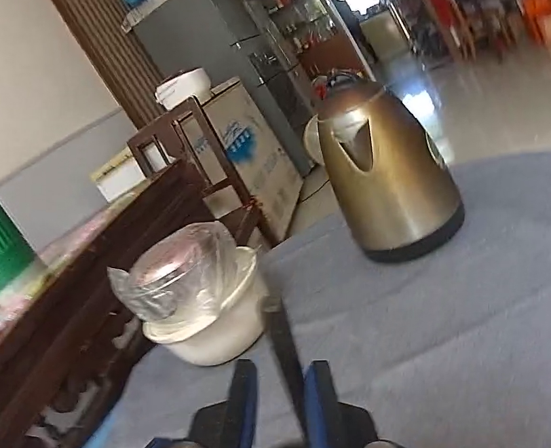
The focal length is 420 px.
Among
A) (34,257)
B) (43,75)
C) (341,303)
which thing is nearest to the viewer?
(341,303)

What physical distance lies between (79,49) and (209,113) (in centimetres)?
106.7

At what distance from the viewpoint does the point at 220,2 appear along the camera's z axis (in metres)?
2.68

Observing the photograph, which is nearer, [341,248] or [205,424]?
[205,424]

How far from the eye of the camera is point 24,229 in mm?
1568

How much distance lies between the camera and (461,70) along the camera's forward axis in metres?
3.49

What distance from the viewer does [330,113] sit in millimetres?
473

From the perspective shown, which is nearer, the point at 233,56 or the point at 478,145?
the point at 478,145

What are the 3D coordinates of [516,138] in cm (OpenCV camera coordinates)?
(124.7, -47.3, 189.1)

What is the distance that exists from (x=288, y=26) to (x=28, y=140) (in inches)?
131.49

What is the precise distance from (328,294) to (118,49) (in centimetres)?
267.5

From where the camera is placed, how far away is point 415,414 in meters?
0.30

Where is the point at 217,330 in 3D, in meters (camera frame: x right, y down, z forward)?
(-0.069, 0.124, 0.477)

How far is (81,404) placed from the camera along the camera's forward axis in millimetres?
543

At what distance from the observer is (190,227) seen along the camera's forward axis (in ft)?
1.75

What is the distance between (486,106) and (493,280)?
2.56 m

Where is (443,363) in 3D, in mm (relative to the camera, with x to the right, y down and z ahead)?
(149, 121, 333)

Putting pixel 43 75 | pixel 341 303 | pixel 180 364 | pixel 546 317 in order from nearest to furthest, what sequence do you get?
pixel 546 317
pixel 341 303
pixel 180 364
pixel 43 75

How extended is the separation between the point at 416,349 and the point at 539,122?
2.13m

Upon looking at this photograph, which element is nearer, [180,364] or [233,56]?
[180,364]

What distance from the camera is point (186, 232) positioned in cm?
51.9

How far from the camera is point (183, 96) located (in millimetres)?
2252

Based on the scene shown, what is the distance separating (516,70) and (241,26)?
217.9 centimetres
